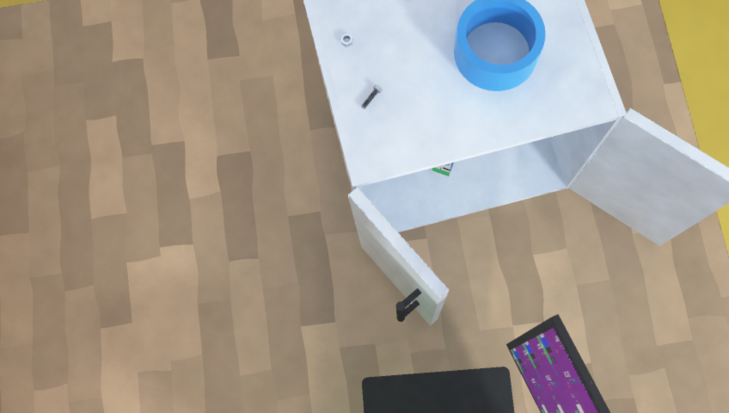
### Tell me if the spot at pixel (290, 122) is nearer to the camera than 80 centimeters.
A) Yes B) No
B

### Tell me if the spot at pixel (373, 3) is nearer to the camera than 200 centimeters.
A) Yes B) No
A

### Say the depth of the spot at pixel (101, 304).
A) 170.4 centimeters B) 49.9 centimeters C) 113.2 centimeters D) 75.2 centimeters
C

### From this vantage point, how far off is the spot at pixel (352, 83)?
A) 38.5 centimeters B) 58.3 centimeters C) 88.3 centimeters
C

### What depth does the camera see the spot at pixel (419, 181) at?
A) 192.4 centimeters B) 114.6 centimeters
B

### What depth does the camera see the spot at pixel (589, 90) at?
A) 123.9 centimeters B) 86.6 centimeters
B

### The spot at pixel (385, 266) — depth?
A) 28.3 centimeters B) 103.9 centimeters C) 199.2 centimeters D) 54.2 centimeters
B

